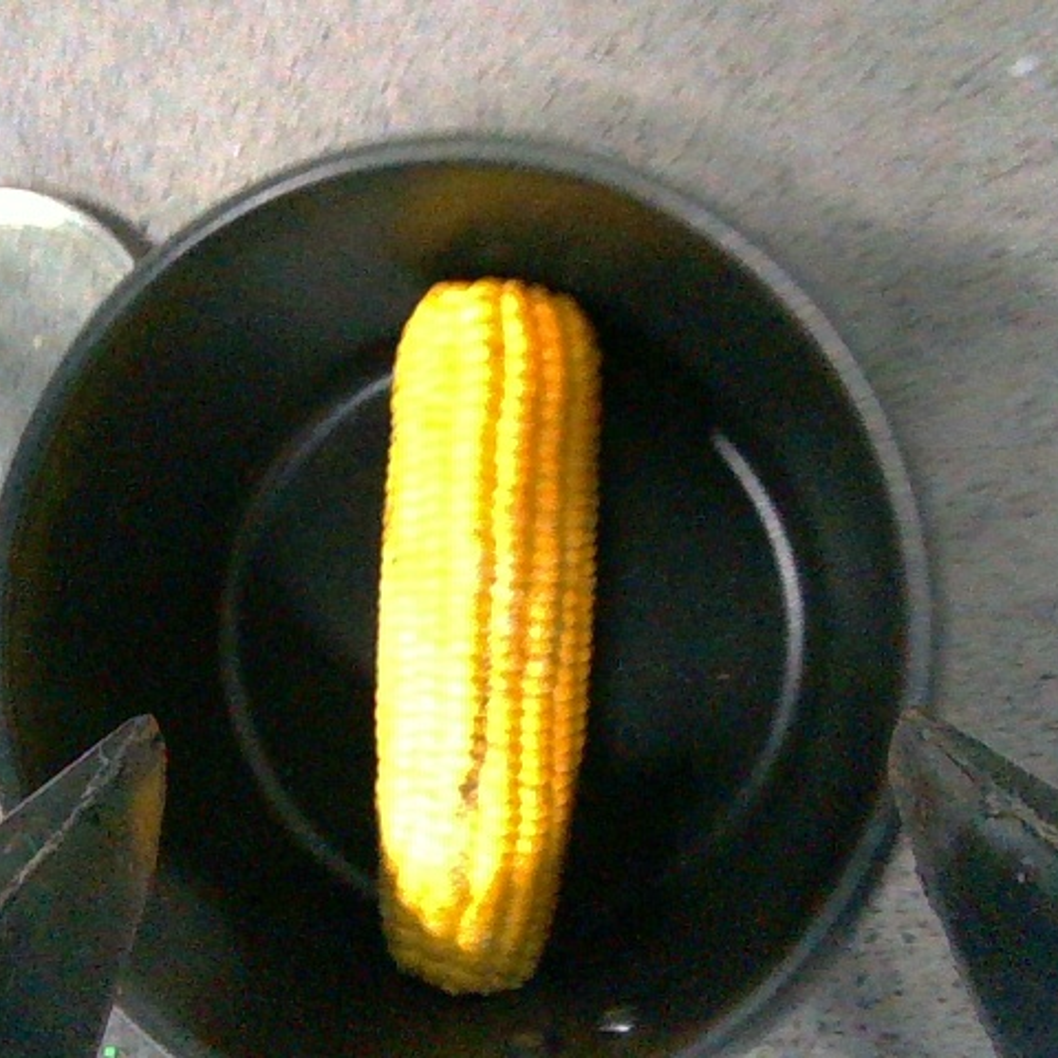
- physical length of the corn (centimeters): 15.1
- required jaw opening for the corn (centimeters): 4.7
